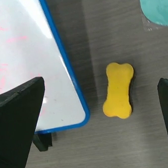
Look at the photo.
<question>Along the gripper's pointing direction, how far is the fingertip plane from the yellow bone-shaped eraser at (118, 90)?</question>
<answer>~2.1 inches</answer>
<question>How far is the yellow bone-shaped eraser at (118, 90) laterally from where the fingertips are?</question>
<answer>right by 0.9 inches</answer>
